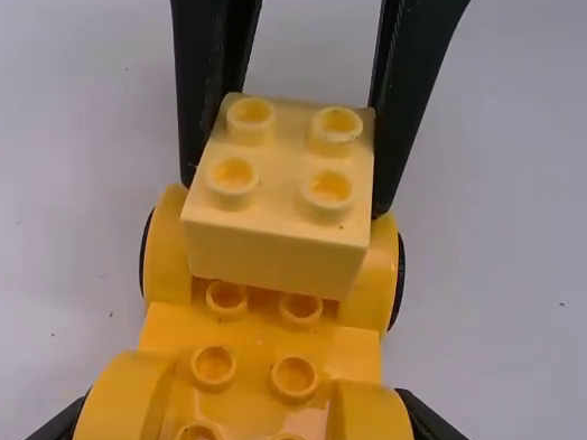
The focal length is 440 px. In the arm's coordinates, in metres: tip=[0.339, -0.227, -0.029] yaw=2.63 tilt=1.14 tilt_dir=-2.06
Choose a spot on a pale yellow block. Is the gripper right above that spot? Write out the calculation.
Pale yellow block: pixel (277, 255)
Going straight down, the gripper lands at: (240, 418)
Gap right in the image ≈ 0.009 m
Gap up in the image ≈ 0.017 m
Image right, in the arm's axes = (cos(yaw), sin(yaw)) = (cos(2.63), sin(2.63)) = (-0.872, 0.490)
Image up, in the arm's axes = (-sin(yaw), cos(yaw)) = (-0.490, -0.872)
Move = gap right · image right + gap up · image up = 0.009 · (-0.872, 0.490) + 0.017 · (-0.490, -0.872) = (-0.016, -0.010) m
New position = tip + move = (0.339, -0.227) + (-0.016, -0.010) = (0.323, -0.237) m
Distance to move = √((-0.016)² + (-0.010)²) = 0.019 m
Lined up (within 0.02 m)? 0.019 < 0.02, so yes
